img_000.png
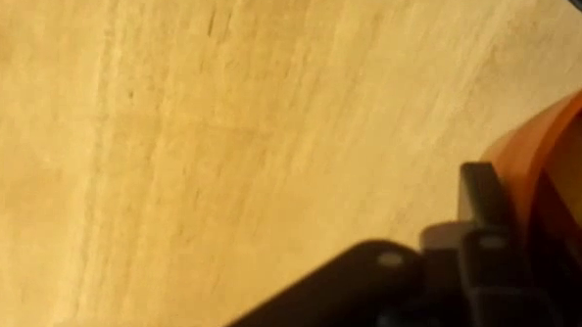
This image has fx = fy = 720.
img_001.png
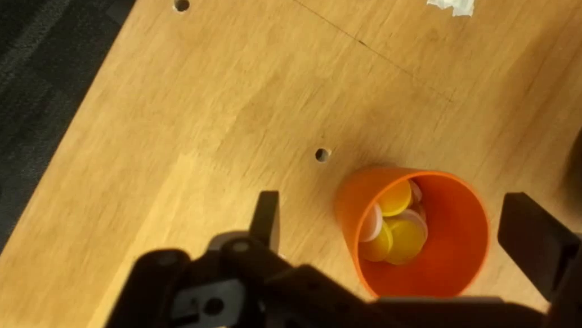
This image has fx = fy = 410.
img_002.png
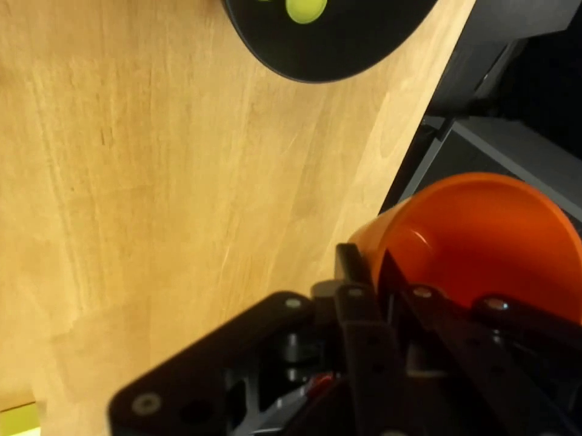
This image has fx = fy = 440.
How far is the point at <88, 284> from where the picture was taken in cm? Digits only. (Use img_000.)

38.4

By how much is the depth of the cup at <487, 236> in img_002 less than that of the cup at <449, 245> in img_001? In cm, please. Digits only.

5.2

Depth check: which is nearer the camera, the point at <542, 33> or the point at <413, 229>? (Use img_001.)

point at <413, 229>

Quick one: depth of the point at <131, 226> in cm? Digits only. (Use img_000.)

35.8

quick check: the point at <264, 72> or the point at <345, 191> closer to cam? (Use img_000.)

point at <264, 72>

